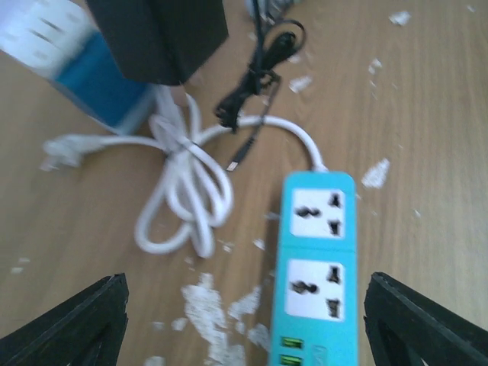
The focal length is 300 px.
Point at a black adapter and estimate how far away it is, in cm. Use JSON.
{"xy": [160, 40], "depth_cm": 8.1}
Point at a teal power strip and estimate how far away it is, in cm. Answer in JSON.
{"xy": [314, 327], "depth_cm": 17.4}
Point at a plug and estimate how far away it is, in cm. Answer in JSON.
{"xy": [44, 33], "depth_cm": 23.9}
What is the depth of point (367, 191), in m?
0.231
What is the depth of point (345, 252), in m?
0.187
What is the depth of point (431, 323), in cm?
6.1
